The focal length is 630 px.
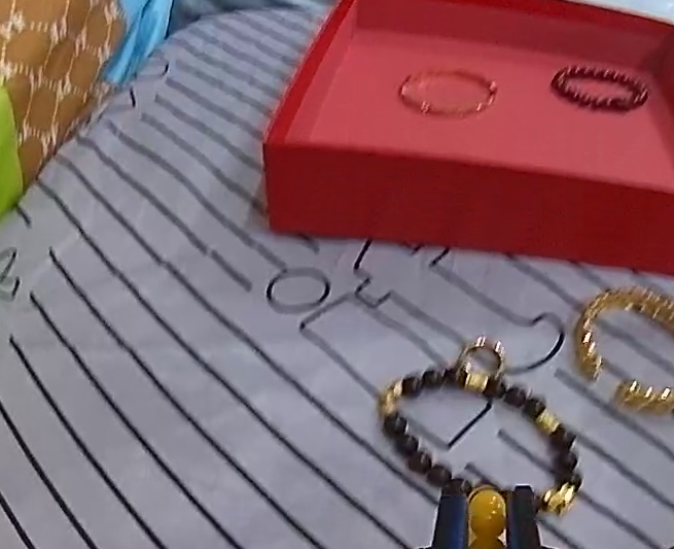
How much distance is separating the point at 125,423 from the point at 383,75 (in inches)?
10.89

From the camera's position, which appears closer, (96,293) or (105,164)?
(96,293)

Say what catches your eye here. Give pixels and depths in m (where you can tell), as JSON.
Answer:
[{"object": "tray", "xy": [527, 213], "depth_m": 0.260}, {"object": "bedsheet", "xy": [126, 414], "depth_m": 0.222}, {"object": "dark maroon beaded bracelet", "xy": [599, 87]}, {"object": "twisted cuff", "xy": [645, 352], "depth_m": 0.239}, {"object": "pinkish thin bangle", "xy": [447, 92]}]

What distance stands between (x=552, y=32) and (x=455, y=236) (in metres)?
0.247

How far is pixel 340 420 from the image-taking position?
0.220m

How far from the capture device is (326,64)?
36.8 cm

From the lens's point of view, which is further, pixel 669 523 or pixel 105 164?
pixel 105 164

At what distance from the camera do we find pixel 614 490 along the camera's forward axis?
7.73 inches

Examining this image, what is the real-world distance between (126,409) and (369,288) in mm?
111

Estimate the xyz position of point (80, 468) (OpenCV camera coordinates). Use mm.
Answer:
(-94, 65, 207)

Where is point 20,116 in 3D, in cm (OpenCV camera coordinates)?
(-17.8, -8.8, 31.2)

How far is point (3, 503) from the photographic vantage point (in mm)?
195

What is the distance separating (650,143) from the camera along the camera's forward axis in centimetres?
35.6

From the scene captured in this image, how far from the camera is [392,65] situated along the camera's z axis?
412mm

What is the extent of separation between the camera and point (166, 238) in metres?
0.289

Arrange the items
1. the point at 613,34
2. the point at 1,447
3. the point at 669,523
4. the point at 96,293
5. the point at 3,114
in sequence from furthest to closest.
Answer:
the point at 613,34 > the point at 3,114 > the point at 96,293 > the point at 1,447 > the point at 669,523

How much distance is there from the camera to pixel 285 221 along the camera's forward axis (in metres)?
0.283

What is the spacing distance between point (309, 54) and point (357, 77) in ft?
0.283
